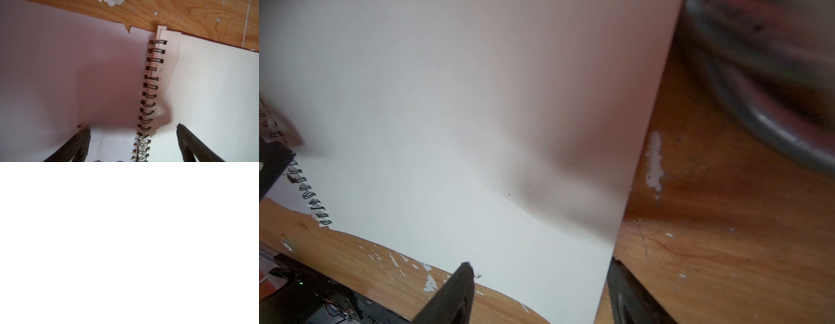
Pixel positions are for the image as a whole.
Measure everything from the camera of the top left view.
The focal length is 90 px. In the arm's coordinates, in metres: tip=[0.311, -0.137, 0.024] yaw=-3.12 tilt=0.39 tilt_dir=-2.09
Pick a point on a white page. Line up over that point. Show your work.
White page: pixel (56, 63)
Spot straight below the gripper: (129, 125)
Error right in the image ≈ -0.067 m
Error up in the image ≈ 0.065 m
Image right, in the arm's axes = (cos(yaw), sin(yaw)) = (cos(-3.12), sin(-3.12)) = (-1.000, -0.022)
Image up, in the arm's axes = (-sin(yaw), cos(yaw)) = (0.022, -1.000)
Move = error right × image right + error up × image up = -0.067 × (-1.000, -0.022) + 0.065 × (0.022, -1.000) = (0.068, -0.064) m
Goal = tip + move = (0.311, -0.137) + (0.068, -0.064) = (0.379, -0.201) m
Distance to move = √(0.068² + (-0.064)²) = 0.093 m
Lined up already (within 0.02 m)? 0.093 ≥ 0.02, so no
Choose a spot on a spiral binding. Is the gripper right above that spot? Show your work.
Spiral binding: pixel (152, 78)
Spot straight below the gripper: (129, 125)
Error right in the image ≈ 0.023 m
Error up in the image ≈ 0.051 m
Image right, in the arm's axes = (cos(yaw), sin(yaw)) = (cos(-3.12), sin(-3.12)) = (-1.000, -0.022)
Image up, in the arm's axes = (-sin(yaw), cos(yaw)) = (0.022, -1.000)
Move = error right × image right + error up × image up = 0.023 × (-1.000, -0.022) + 0.051 × (0.022, -1.000) = (-0.022, -0.052) m
Goal = tip + move = (0.311, -0.137) + (-0.022, -0.052) = (0.289, -0.189) m
Distance to move = √((-0.022)² + (-0.052)²) = 0.056 m
Lined up (within 0.02 m)? 0.056 ≥ 0.02, so no
